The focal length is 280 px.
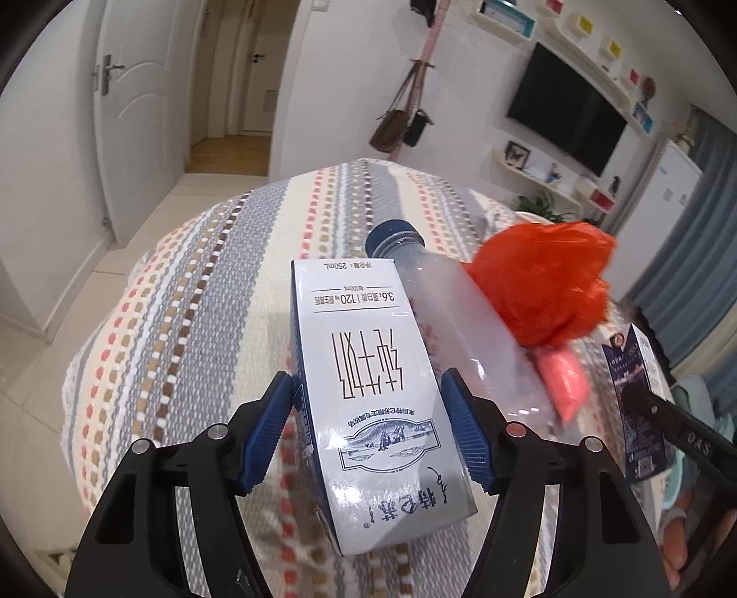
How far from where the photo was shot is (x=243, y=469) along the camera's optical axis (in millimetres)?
61

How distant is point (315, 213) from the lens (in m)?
0.25

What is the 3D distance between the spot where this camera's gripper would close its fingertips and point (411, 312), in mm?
37

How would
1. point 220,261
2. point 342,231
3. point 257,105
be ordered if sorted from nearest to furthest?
point 220,261 < point 342,231 < point 257,105

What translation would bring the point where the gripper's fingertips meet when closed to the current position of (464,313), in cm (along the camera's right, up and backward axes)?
(4.9, 3.0, -0.8)

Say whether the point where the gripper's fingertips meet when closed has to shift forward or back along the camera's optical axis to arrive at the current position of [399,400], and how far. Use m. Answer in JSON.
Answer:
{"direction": "back", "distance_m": 0.027}

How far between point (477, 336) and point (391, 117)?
4.491 feet

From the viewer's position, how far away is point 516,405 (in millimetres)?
115

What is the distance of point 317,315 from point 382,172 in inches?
11.28

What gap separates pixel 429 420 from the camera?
0.10 m

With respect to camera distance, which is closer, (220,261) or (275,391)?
(275,391)

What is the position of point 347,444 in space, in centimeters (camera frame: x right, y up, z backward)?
(-0.7, -4.9, -9.1)

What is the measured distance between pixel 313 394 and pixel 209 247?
162 millimetres

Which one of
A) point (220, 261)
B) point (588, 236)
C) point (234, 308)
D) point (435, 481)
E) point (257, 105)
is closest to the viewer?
point (435, 481)

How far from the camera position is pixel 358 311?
126mm

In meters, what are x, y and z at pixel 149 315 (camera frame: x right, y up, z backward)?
(-0.144, -0.007, -0.145)

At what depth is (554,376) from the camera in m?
0.17

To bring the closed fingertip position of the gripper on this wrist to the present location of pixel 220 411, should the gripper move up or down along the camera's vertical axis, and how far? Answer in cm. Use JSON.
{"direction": "down", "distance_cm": 2.1}

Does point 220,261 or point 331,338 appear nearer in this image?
point 331,338

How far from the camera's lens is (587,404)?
187 mm

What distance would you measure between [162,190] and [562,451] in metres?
2.07

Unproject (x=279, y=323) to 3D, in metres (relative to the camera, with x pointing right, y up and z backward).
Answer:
(-0.056, -0.012, -0.171)

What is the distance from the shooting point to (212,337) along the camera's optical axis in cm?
15.2

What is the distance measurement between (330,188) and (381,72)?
145.7cm

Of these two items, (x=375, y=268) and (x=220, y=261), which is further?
(x=220, y=261)

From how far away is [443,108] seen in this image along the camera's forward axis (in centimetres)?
133.8

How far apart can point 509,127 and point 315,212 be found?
182.9 centimetres
